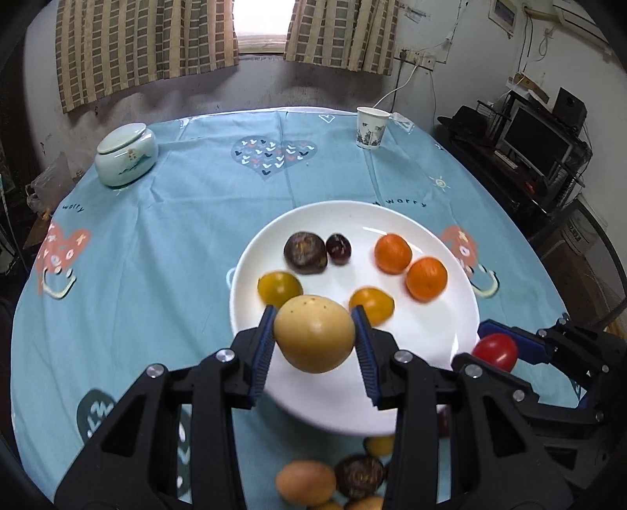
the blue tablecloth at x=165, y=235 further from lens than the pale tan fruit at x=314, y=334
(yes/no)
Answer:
Yes.
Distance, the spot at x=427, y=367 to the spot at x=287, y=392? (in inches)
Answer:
About 5.1 inches, straight-line.
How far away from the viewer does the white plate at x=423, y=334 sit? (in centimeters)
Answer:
It's 22.2 centimeters away.
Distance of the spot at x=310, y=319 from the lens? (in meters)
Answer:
That's 0.095 meters.
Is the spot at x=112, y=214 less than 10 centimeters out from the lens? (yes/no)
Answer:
No.
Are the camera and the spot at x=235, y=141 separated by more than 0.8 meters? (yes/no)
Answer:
No.
